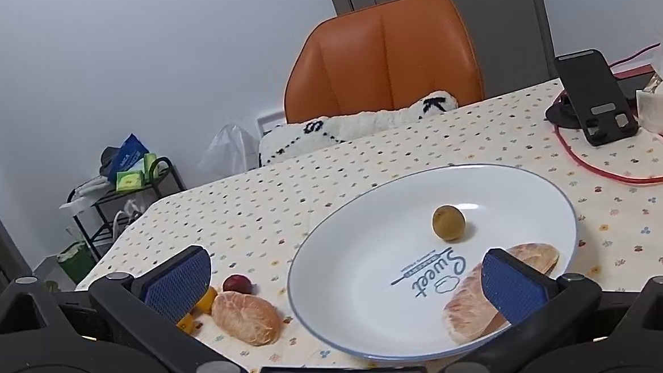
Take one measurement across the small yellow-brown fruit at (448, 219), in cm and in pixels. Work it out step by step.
Actual size: about 2.8 cm
Edge pixels: (448, 205), (448, 241)
Apparent size = 241 - 205 = 36 px
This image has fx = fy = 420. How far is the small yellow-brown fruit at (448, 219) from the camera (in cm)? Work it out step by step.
Depth = focal length * actual size / apparent size = 420 * 2.8 / 36 = 32.7 cm
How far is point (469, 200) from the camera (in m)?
0.346
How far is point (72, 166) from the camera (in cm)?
205.7
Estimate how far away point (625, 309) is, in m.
0.072
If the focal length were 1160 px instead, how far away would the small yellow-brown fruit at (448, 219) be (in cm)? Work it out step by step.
Depth = focal length * actual size / apparent size = 1160 * 2.8 / 36 = 90.2 cm
